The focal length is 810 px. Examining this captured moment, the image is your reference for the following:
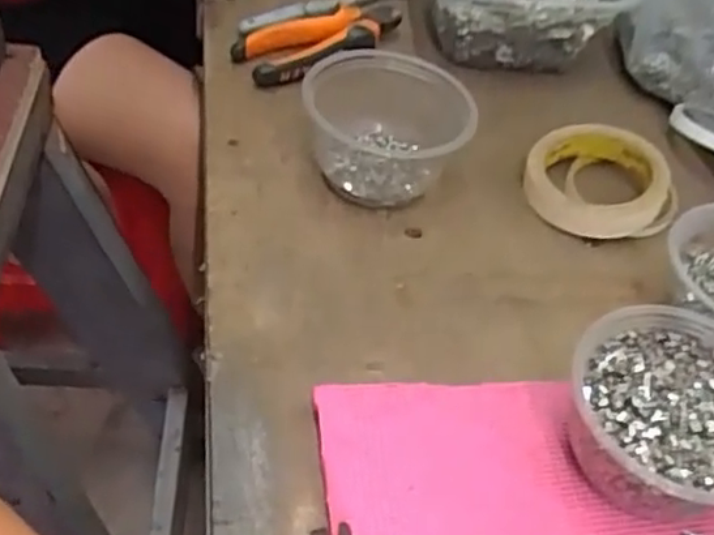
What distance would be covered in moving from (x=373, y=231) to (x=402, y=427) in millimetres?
164

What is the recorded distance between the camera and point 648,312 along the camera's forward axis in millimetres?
438

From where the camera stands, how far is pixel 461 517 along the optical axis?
15.91 inches

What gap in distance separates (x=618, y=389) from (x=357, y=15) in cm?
40.7

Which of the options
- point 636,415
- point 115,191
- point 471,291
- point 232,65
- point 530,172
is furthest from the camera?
point 115,191

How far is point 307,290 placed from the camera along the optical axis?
0.512 meters

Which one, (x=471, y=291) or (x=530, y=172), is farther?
(x=530, y=172)

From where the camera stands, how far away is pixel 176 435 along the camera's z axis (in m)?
1.021

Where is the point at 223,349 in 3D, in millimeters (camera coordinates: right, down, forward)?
(-77, 48, 465)

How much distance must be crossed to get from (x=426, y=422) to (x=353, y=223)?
6.67 inches

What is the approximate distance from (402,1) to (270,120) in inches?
7.98

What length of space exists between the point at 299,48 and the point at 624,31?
0.266 meters

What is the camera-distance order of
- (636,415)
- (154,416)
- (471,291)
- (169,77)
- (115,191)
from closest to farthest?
1. (636,415)
2. (471,291)
3. (169,77)
4. (115,191)
5. (154,416)

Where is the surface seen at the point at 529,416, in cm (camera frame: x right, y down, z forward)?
(9.8, 8.5, 45.3)

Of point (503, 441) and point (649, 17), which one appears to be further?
point (649, 17)

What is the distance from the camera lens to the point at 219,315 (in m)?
0.487

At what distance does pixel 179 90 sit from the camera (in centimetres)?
79.3

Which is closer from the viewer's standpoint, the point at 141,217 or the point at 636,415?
the point at 636,415

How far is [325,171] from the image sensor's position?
0.569 meters

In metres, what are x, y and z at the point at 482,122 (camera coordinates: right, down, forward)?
(0.095, -0.109, 0.632)

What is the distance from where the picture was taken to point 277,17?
669mm

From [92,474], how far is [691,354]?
3.081ft

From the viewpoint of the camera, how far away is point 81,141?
867 millimetres
